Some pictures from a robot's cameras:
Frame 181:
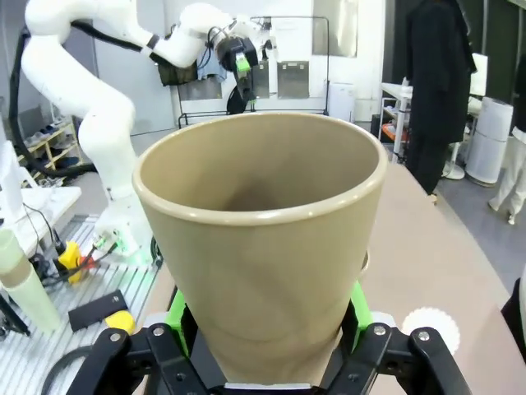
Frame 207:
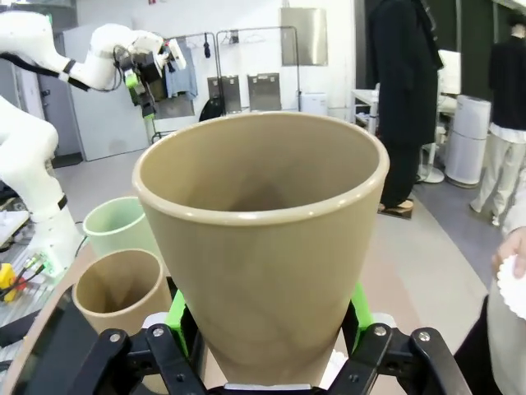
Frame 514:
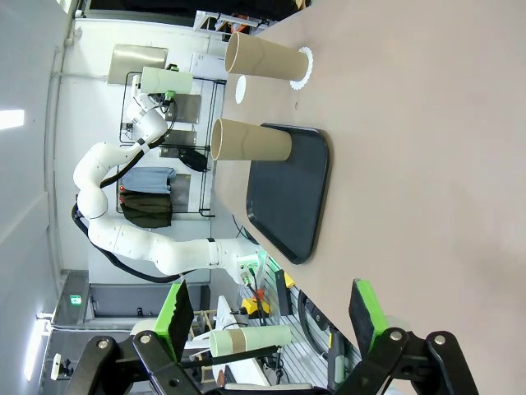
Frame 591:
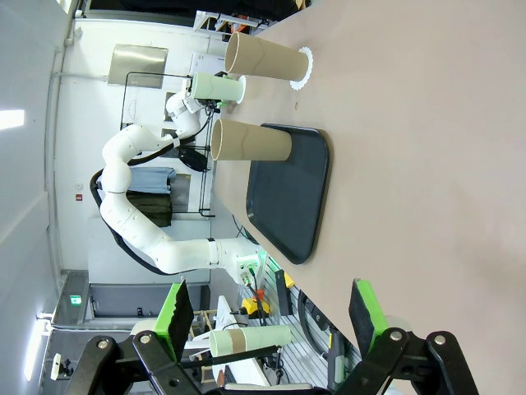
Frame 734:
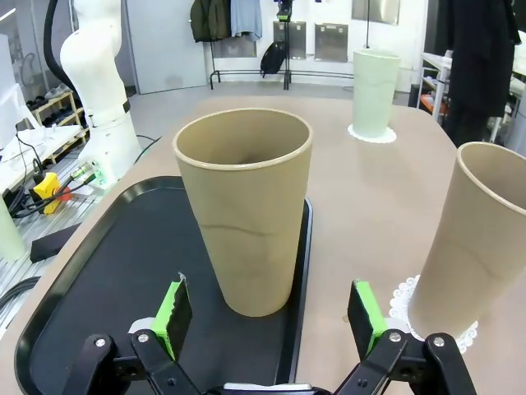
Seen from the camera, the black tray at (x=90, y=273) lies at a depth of two hundred ninety millimetres.
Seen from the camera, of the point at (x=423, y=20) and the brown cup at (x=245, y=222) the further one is the point at (x=423, y=20).
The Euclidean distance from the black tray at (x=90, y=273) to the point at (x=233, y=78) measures four thousand fifty-six millimetres.
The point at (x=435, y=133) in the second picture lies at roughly one thousand seven hundred eighty millimetres from the camera.
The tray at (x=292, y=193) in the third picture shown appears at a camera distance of six hundred fifteen millimetres.
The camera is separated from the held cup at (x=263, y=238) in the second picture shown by sixty-two millimetres.
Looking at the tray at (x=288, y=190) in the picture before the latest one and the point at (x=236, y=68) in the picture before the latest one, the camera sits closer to the point at (x=236, y=68) in the picture before the latest one.
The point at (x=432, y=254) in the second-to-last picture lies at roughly three hundred ten millimetres from the camera.
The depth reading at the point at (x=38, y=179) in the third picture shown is three thousand seventy-six millimetres.
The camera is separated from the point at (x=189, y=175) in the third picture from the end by four thousand four hundred ten millimetres.
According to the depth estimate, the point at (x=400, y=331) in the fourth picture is ninety-one millimetres from the camera.
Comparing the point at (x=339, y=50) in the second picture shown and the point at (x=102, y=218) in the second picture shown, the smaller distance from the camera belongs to the point at (x=102, y=218) in the second picture shown.
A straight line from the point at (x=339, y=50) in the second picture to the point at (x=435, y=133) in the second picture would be two thousand three hundred twenty-one millimetres long.
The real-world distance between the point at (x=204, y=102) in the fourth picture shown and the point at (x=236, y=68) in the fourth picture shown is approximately six hundred four millimetres.
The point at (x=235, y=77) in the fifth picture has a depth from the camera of three thousand eight hundred seventy-two millimetres.
